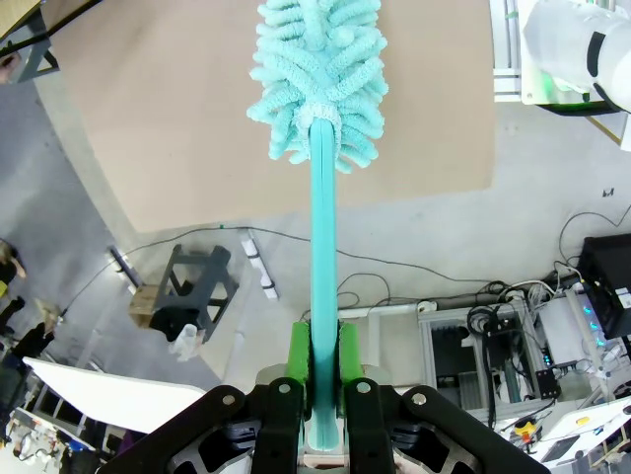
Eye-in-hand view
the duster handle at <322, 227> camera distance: 13.8 centimetres
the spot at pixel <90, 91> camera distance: 42.5 centimetres
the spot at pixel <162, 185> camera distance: 52.6 centimetres
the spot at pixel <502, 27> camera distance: 43.3 centimetres
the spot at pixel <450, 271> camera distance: 171.4 centimetres
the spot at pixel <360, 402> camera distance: 9.7 centimetres
